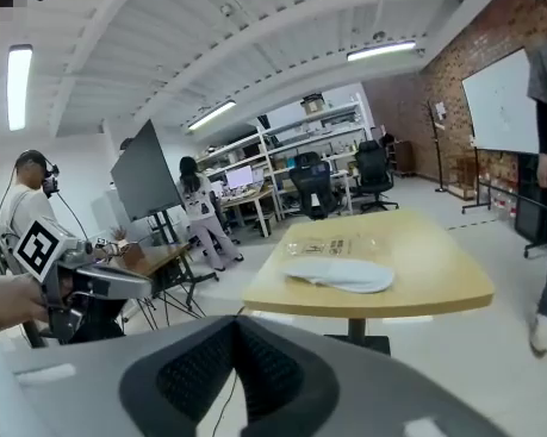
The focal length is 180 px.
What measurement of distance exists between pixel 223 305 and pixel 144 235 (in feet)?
5.39

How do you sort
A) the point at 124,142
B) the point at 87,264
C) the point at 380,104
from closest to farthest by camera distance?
1. the point at 87,264
2. the point at 124,142
3. the point at 380,104

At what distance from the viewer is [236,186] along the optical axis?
11.642 ft

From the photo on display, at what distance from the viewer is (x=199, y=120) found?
319.5 centimetres

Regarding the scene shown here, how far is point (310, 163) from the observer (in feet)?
6.91

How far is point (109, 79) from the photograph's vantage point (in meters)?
1.37

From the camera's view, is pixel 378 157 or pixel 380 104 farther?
pixel 380 104

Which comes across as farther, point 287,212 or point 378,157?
point 287,212

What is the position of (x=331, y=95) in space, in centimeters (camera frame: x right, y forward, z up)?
(213.7, 558.8, 418.7)

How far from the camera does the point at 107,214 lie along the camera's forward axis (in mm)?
1784

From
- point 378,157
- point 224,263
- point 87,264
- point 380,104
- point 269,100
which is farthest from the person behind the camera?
point 380,104

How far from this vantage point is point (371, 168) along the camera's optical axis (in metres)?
2.90

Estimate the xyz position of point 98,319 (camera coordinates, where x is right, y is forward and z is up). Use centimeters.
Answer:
(-24.4, 15.9, -14.7)

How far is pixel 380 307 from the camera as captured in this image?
12.65 inches

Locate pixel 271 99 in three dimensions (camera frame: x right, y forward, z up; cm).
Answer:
(2.9, 358.0, 260.1)

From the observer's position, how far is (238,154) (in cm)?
413.7

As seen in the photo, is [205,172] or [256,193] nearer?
[256,193]

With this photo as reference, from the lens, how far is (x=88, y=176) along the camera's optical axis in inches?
72.36

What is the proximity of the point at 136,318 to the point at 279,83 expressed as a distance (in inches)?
177.02

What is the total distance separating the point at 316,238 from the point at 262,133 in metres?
3.12

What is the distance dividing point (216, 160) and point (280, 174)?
188.7 centimetres

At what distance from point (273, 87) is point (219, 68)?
1.23m

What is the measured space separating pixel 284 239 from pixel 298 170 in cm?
154.9
